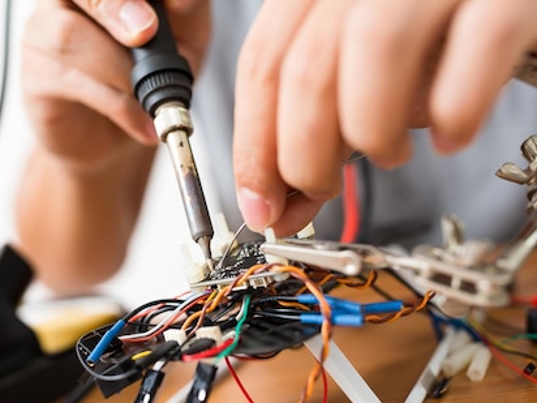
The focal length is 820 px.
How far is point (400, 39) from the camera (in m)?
0.26
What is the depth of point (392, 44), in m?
0.26
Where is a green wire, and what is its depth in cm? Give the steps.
Location: (237, 328)
Edges: (219, 360), (249, 295)
Size in pixels = sqrt((249 - 219)^2 + (360 - 295)^2) = 72 px
Physical size ≈ 2.7 cm
Distance = focal length * physical size / size in pixels = 820 * 2.7 / 72 = 30.8 cm
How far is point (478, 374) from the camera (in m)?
0.34
